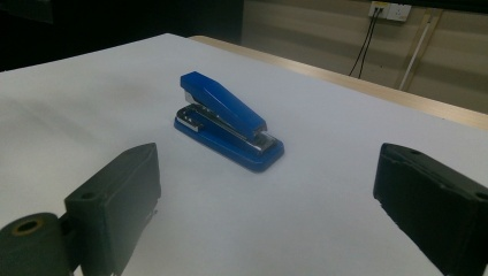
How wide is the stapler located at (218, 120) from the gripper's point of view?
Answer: 2.3 inches
